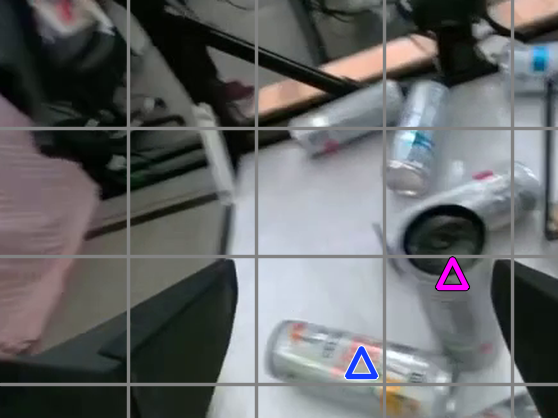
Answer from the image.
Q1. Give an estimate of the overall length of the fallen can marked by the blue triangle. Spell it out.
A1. Sixteen centimetres.

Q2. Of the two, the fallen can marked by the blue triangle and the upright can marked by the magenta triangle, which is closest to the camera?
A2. The upright can.

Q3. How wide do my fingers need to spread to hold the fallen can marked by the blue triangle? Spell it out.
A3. Six centimetres.

